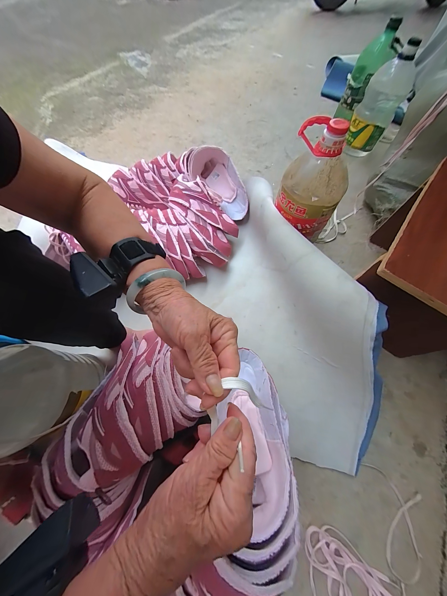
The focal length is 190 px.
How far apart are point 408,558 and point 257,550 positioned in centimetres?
40.9

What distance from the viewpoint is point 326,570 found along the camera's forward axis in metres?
0.36

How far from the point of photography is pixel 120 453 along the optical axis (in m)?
0.28

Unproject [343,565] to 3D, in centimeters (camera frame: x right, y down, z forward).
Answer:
(22.9, 51.1, 37.2)

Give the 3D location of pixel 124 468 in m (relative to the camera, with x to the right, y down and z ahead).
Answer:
(-0.147, 0.252, 0.288)

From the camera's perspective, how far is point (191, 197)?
1.911 feet

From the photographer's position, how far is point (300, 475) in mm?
434

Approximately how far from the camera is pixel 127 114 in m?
1.06

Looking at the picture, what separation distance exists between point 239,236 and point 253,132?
0.78m

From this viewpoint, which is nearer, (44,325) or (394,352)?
(44,325)

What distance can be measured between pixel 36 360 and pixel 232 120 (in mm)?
1342

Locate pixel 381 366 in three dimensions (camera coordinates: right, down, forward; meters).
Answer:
(0.427, 0.184, 0.527)

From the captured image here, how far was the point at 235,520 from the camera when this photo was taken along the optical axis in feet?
0.41

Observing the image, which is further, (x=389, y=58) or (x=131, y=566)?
(x=389, y=58)

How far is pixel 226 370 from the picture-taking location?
17.3 cm

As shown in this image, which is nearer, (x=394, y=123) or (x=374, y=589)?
(x=374, y=589)

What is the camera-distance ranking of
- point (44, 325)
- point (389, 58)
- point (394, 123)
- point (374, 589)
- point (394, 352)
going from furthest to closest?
point (394, 123) > point (389, 58) > point (394, 352) > point (374, 589) > point (44, 325)

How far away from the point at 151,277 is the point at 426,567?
29.10 inches

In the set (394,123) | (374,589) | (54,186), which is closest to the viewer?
(54,186)

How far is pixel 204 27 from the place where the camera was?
154.7 cm

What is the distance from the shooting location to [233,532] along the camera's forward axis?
121 mm

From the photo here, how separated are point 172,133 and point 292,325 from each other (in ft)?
3.65

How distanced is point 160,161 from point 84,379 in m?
0.69
